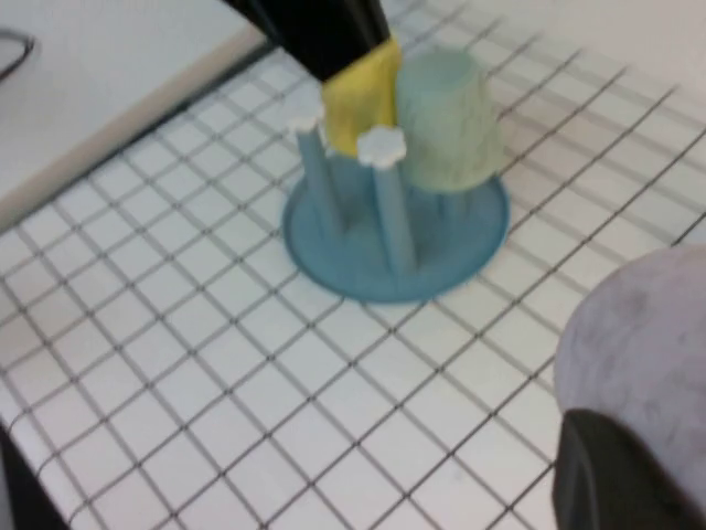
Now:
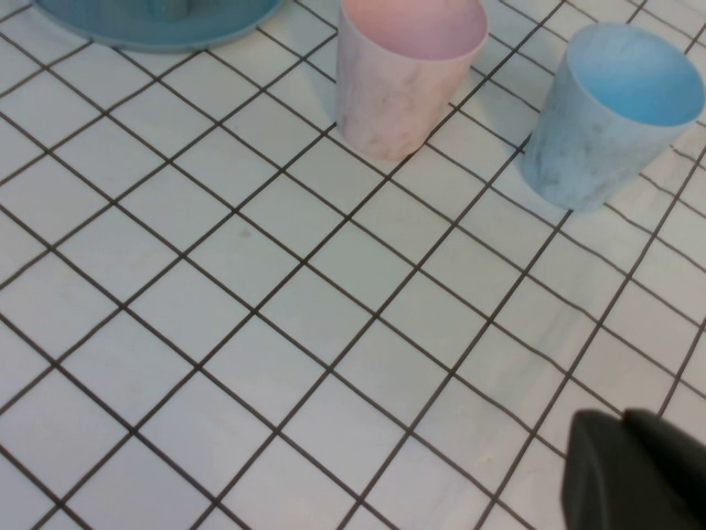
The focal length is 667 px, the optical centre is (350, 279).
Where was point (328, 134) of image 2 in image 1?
[537, 378]
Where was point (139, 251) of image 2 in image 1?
[374, 498]
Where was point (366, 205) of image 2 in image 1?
hidden
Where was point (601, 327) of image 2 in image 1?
out of view
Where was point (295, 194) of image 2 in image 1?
[504, 444]
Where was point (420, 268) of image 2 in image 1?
out of view
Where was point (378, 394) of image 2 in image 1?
out of view
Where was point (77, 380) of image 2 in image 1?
out of view
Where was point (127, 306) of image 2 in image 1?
out of view
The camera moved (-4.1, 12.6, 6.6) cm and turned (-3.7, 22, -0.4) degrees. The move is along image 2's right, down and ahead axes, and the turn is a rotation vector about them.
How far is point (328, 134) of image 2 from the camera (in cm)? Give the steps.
In image 1: (537, 378)
Lens distortion: small
Without the rotation = (537, 378) rotated by (3.7, -22, 0.4) degrees = (275, 332)
Parallax in y = 332 - 134 = 198 px
Pixels from centre = 332 - 279 = 53 px
Depth = (focal length * move down - pixels from centre * move ahead) / parallax = (667 * 12.6 - 53 * 6.6) / 198 = (8404.2 - 349.8) / 198 = 8054.4 / 198 = 40.7 cm
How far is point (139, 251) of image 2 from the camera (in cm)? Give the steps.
In image 1: (374, 498)
Lens distortion: small
Without the rotation = (374, 498) rotated by (3.7, -22, 0.4) degrees = (109, 462)
Parallax in y = 462 - 251 = 211 px
Pixels from centre = 462 - 279 = 183 px
Depth = (focal length * move down - pixels from centre * move ahead) / parallax = (667 * 12.6 - 183 * 6.6) / 211 = (8404.2 - 1207.8) / 211 = 7196.4 / 211 = 34.1 cm
